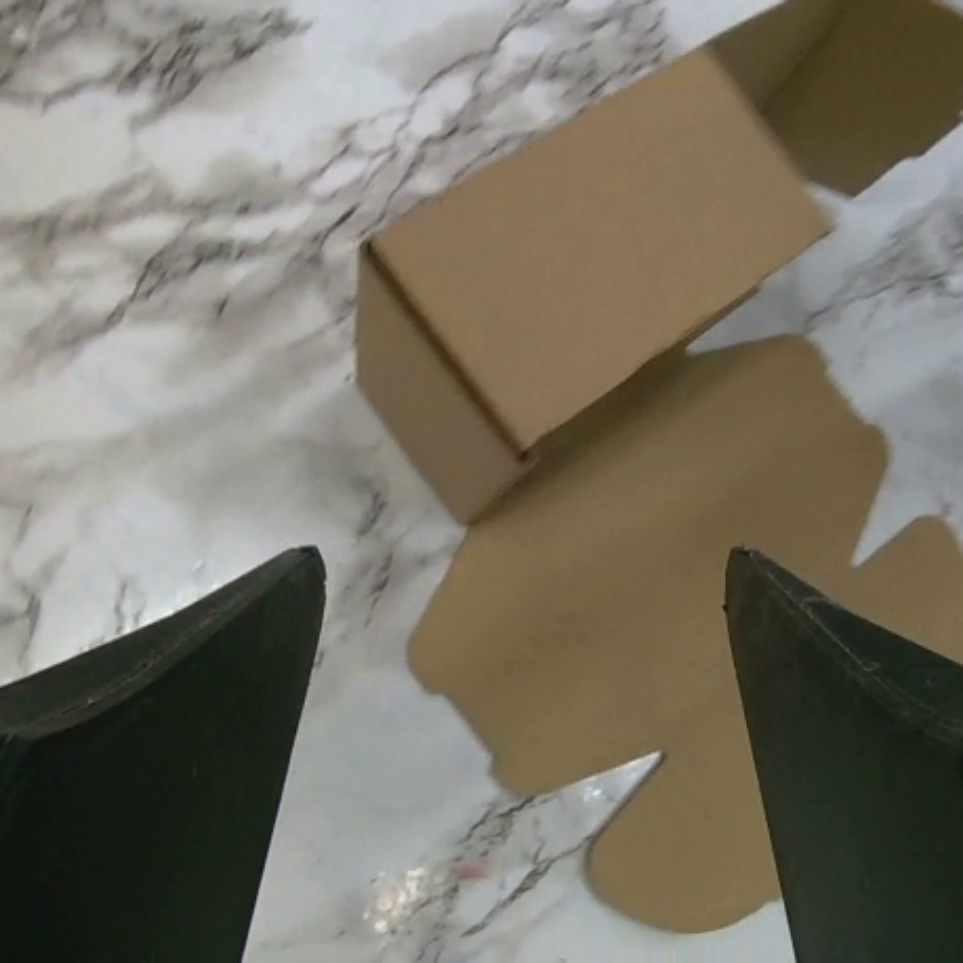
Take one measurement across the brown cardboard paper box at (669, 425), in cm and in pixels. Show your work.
True span ≈ 25.5 cm
Edges: (633, 916), (698, 50)
Span in the image = √((698 − 633)² + (916 − 50)²) = 868 px
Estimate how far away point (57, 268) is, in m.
0.26
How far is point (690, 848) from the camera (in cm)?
26.9
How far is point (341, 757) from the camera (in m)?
0.25
